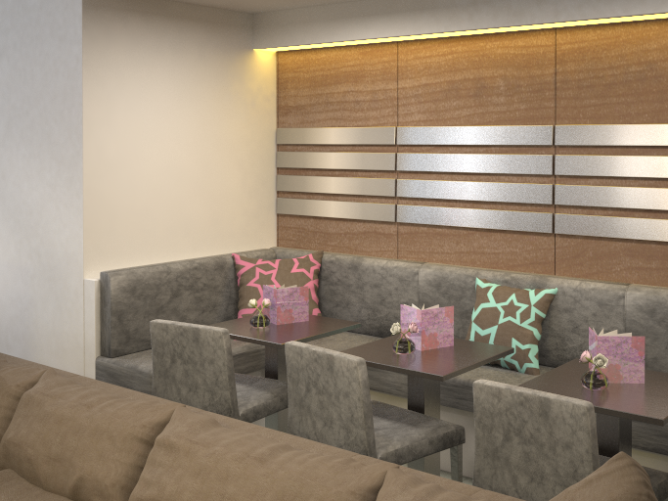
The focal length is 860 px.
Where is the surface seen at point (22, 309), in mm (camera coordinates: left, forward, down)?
(1568, 4540, 290)

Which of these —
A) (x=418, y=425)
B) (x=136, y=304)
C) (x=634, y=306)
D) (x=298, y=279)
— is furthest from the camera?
(x=298, y=279)

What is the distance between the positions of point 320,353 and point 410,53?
6.61 ft

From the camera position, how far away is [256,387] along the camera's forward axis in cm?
362

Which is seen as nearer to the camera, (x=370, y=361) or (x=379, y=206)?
(x=370, y=361)

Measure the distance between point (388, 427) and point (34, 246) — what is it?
2.23m

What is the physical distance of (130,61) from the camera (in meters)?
4.24

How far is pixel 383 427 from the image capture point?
310cm

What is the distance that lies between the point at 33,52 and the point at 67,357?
150 cm

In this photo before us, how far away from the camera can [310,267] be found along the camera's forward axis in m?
4.61

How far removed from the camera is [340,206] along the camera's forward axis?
477 centimetres

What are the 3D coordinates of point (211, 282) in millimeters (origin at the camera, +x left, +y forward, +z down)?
(626, 4544, 158)

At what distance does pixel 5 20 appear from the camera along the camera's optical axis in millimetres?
4448

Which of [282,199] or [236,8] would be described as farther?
[282,199]

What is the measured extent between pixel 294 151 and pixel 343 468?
2983mm

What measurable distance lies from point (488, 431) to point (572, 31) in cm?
204

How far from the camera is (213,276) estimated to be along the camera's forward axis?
455 cm

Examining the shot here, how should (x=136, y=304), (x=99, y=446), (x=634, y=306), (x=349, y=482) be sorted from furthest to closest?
(x=136, y=304)
(x=634, y=306)
(x=99, y=446)
(x=349, y=482)

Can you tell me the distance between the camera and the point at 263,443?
2.40 metres

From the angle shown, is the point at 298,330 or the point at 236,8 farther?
the point at 236,8

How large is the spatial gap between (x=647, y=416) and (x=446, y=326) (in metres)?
1.01

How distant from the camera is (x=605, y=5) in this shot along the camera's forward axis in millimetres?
3485

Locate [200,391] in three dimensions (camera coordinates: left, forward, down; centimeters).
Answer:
(50, 341, 53)
